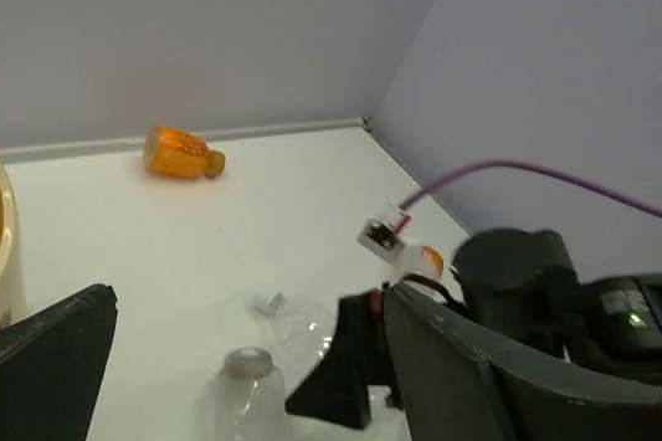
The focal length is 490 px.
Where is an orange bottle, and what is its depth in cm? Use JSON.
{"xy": [174, 152], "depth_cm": 70.7}
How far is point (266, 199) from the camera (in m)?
0.77
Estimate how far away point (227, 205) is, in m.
0.74
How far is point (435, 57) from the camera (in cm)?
93.9
